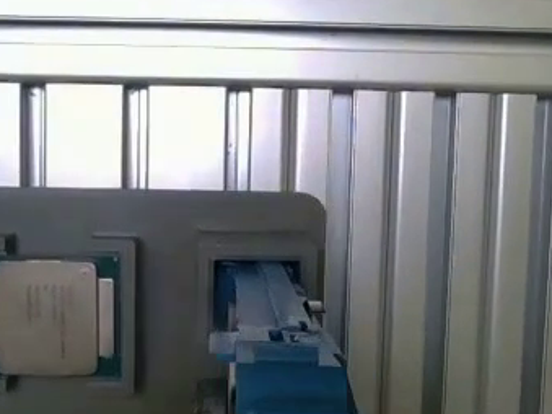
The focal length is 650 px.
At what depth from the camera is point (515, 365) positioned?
10.43 inches

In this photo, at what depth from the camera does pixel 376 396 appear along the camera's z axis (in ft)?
0.846

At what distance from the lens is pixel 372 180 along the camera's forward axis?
0.848 feet

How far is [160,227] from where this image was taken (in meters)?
0.235

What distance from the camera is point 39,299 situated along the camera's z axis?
8.82 inches

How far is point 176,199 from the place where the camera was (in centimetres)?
23.6

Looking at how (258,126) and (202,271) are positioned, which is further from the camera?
(258,126)

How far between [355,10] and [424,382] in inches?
5.82

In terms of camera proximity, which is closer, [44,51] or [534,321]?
[44,51]

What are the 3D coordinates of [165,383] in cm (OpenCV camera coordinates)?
(-4.1, 6.6, 23.7)

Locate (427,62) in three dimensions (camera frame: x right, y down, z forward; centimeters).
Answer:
(5.9, -5.6, 25.8)

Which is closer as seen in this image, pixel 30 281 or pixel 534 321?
pixel 30 281

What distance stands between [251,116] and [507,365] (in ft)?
0.464

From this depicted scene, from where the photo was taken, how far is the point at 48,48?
0.785ft

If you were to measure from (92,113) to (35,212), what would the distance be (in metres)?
0.044

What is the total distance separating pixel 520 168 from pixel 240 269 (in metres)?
0.125

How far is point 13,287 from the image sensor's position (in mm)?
223

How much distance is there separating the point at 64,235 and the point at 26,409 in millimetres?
67

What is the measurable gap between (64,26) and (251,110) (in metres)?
0.079

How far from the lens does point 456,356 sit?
0.861 ft

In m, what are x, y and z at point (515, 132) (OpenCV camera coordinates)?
(0.095, -0.029, 0.265)
